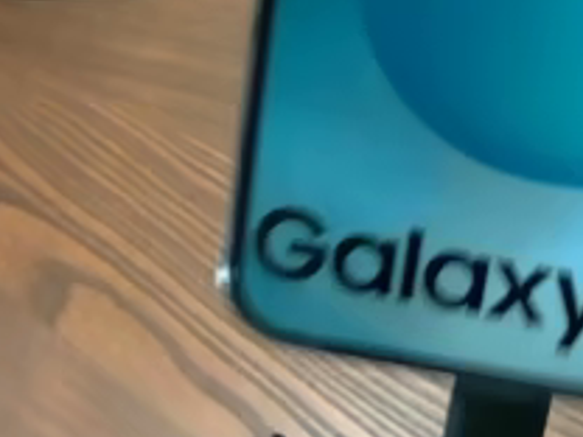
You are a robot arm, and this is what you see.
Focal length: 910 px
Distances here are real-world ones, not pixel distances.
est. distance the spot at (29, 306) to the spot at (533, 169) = 590 mm.
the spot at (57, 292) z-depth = 631 mm.
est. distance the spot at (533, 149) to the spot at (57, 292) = 563 mm.
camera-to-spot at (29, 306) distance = 652 mm.
